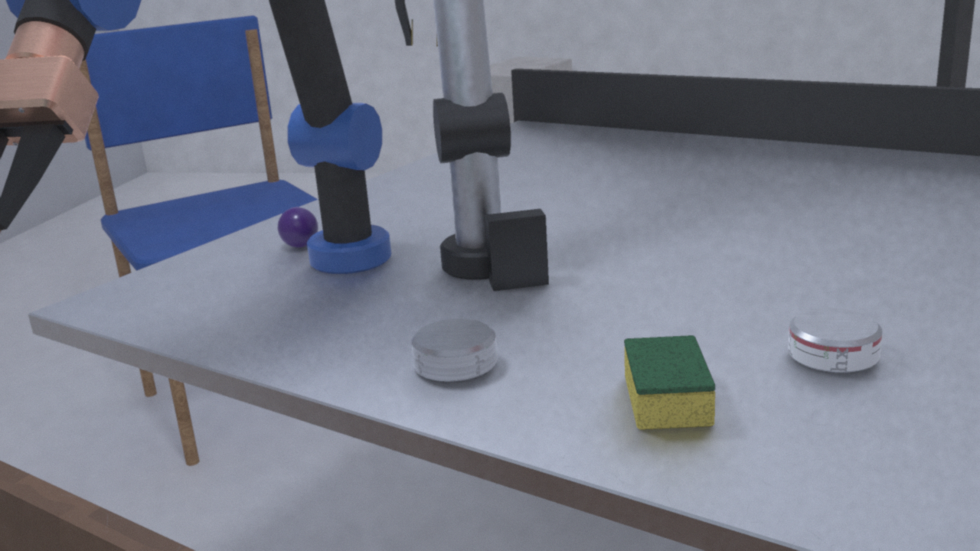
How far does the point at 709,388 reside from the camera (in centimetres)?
82.3

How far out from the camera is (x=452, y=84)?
114.8 cm

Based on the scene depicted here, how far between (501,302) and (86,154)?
11.153ft

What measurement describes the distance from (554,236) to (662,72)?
256.2 centimetres

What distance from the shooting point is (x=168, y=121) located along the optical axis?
218.3cm

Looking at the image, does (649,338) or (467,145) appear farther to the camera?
(467,145)

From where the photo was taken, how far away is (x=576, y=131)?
6.311 feet

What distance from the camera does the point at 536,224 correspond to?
1.140 m

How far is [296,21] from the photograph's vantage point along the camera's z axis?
3.671 feet

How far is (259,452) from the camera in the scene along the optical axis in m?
2.054

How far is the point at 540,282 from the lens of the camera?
1.167m

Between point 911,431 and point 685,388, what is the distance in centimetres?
19.0

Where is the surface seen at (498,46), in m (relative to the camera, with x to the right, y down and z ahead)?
(0.032, -0.912, 3.841)

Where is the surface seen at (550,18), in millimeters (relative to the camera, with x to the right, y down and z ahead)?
(236, -998, 3752)

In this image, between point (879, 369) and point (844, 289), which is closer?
point (879, 369)

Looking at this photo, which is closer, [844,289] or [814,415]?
[814,415]

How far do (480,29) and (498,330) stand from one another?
1.195 ft
